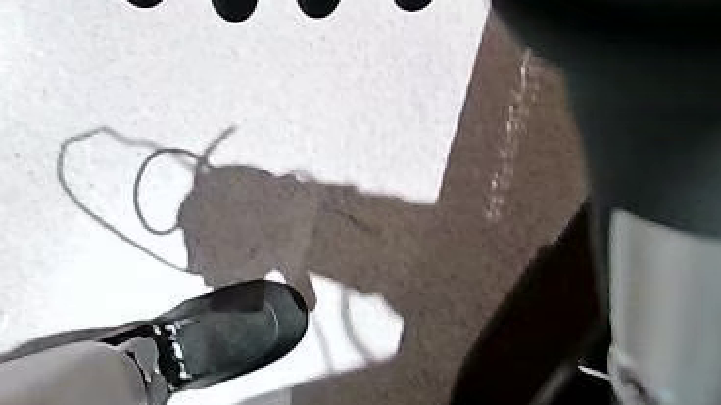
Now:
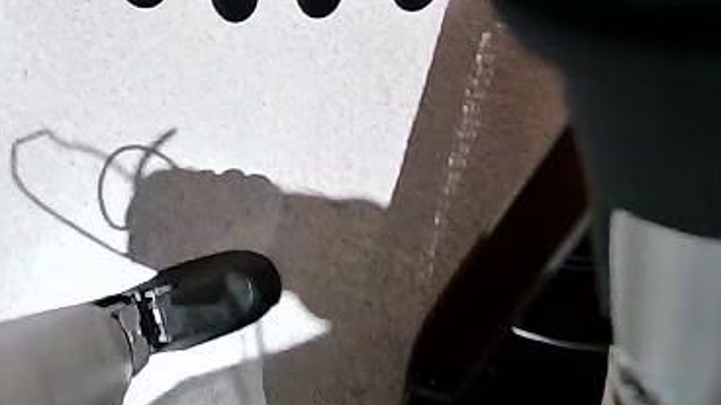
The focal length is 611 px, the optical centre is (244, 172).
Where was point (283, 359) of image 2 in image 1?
[312, 397]
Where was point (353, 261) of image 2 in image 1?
[388, 291]
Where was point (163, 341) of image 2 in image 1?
[184, 378]
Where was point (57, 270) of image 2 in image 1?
[75, 299]
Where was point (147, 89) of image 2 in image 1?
[170, 107]
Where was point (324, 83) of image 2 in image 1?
[356, 99]
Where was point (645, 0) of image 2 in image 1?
on the gripper
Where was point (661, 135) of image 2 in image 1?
on the gripper
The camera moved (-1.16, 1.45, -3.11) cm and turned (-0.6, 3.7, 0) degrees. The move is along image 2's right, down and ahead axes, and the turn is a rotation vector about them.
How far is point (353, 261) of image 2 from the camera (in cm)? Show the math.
In image 1: (388, 291)
Lens distortion: small
With the camera's turn undone = (388, 291) rotated by (0.6, -3.7, 0) degrees = (347, 283)
Shift in y = 283 - 261 = 22 px
Pixels from centre = 283 - 172 = 111 px
Depth = (focal length * move down - pixels from centre * move ahead) / shift = (611 * 1.45 - 111 * (-3.11)) / 22 = (885.95 - (-345.21)) / 22 = 1231.16 / 22 = 56.0 cm
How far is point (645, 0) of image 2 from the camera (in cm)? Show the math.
In image 1: it moves with the camera, so can't triangulate
Estimated depth ≈ 5.6 cm
